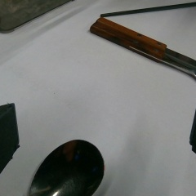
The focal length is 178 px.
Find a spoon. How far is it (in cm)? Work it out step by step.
Position in the image: (68, 169)
Edge pixels: (38, 167), (104, 167)
Size in pixels = 104 − 38 = 66 px
True size ≈ 4.1 cm
Depth = focal length × true size ÷ size in pixels = 178 × 4.1 ÷ 66 = 11.1 cm
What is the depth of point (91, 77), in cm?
18.3
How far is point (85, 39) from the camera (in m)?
0.23
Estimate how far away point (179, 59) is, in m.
0.21
